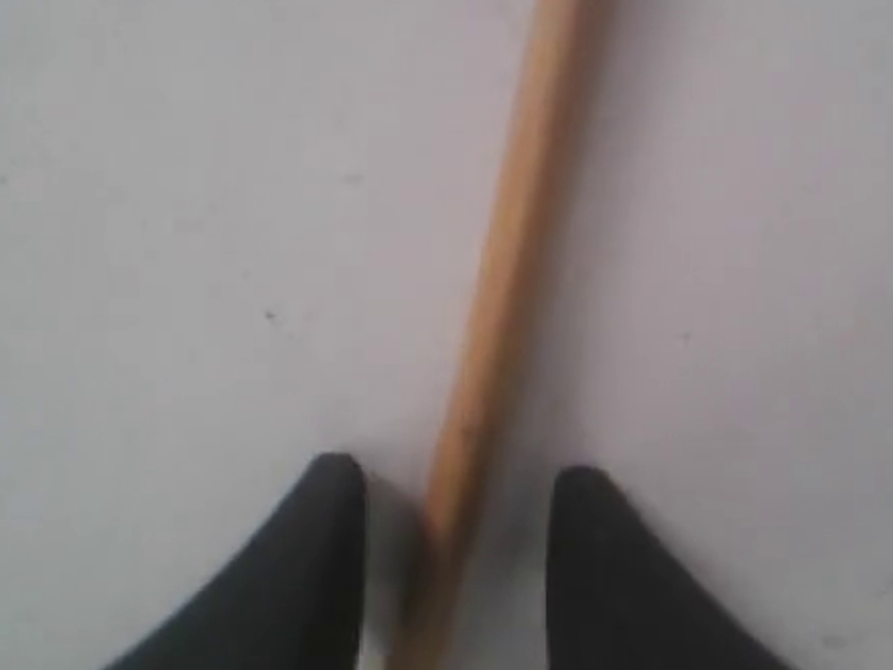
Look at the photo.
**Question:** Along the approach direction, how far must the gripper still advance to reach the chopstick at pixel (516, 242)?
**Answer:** 1.2 centimeters

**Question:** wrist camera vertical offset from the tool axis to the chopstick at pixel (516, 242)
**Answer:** up: 3.9 centimeters

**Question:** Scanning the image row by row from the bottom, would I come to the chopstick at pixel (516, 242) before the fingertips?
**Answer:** no

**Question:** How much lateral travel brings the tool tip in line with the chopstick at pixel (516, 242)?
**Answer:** right: 0.7 centimeters

